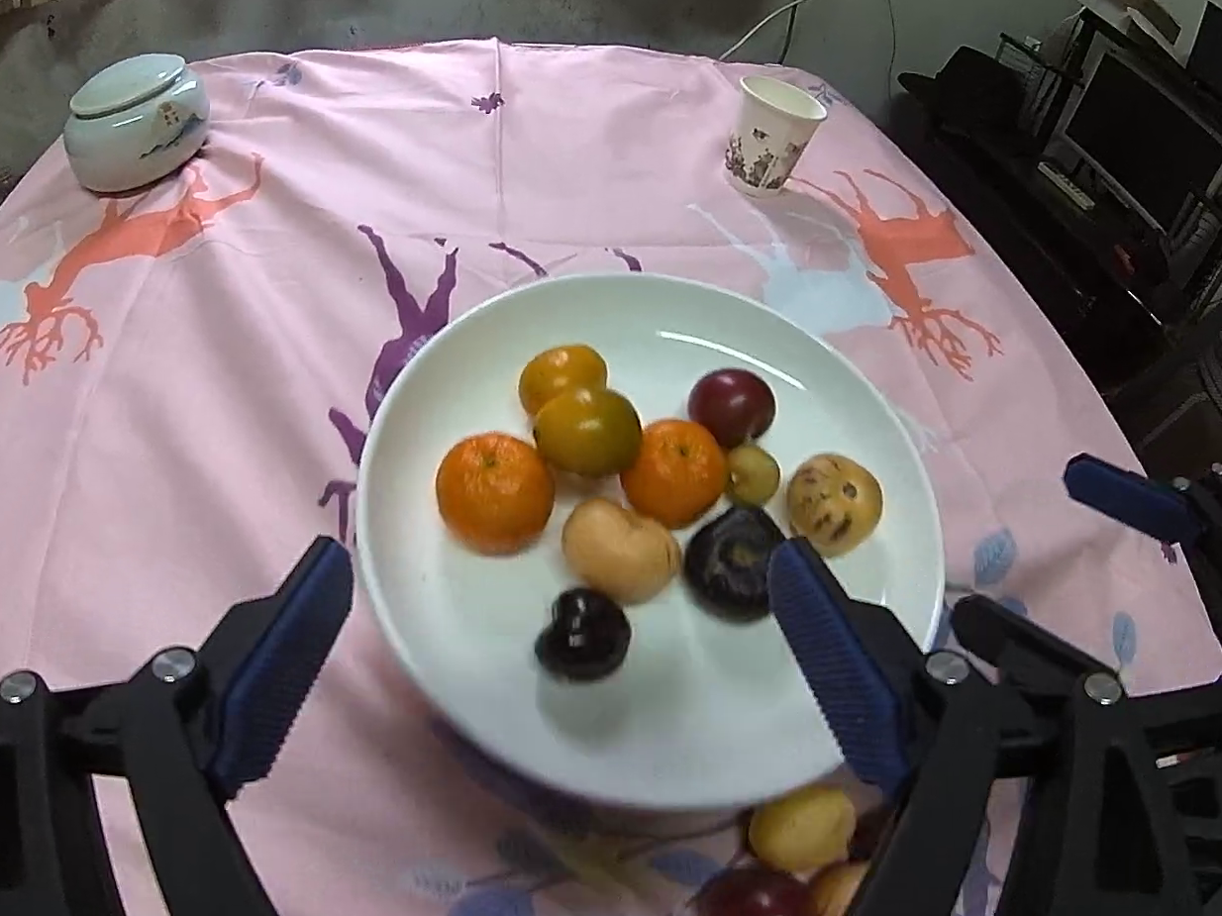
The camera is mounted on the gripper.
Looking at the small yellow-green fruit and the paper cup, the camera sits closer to the small yellow-green fruit.
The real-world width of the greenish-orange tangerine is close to 0.04 meters.
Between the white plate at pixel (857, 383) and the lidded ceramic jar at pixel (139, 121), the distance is 0.53 meters.
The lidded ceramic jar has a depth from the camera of 0.36 meters.
